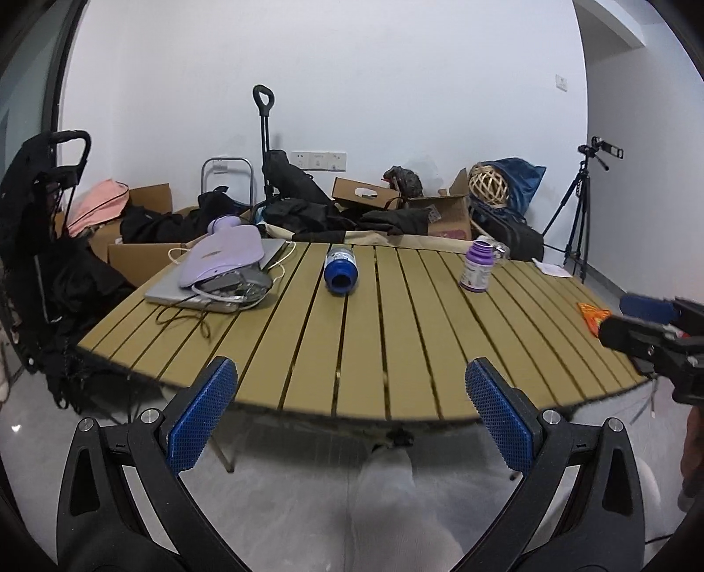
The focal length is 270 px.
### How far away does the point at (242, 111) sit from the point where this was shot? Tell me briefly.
Approximately 103.2 centimeters.

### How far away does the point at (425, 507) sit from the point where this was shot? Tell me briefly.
Approximately 49.3 centimeters.

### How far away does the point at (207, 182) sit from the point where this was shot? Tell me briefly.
Approximately 118.6 centimeters.

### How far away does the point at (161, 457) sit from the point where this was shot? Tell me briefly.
Approximately 4.5 centimeters.

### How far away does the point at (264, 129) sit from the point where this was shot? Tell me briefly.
Approximately 87.2 centimeters.

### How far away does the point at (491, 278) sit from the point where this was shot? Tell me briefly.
Approximately 59.6 centimeters.

